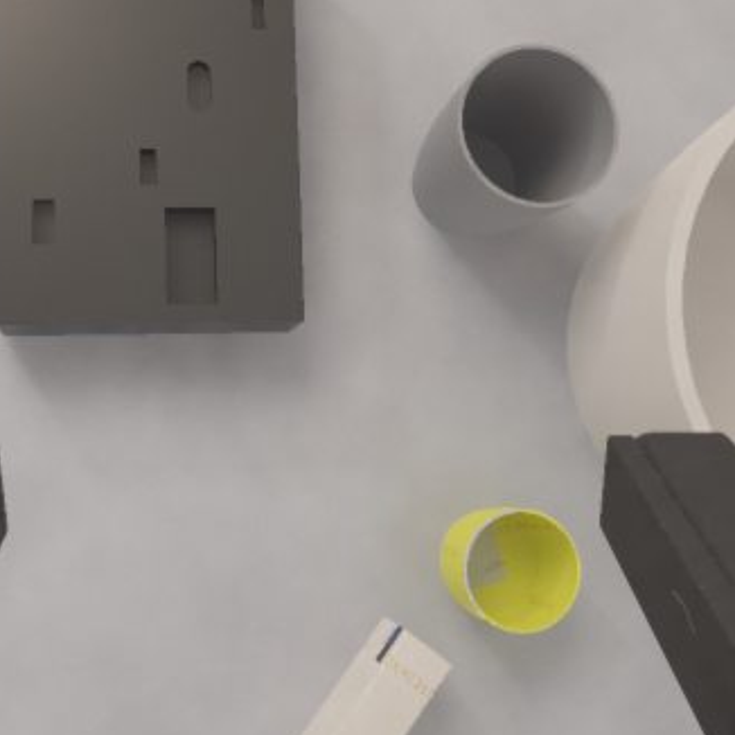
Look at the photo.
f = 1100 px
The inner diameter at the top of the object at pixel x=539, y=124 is 51 millimetres.
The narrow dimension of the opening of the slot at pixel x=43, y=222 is 7 millimetres.
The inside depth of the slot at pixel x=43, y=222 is 5 millimetres.
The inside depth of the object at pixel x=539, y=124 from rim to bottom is 74 millimetres.
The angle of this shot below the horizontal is 76 degrees.
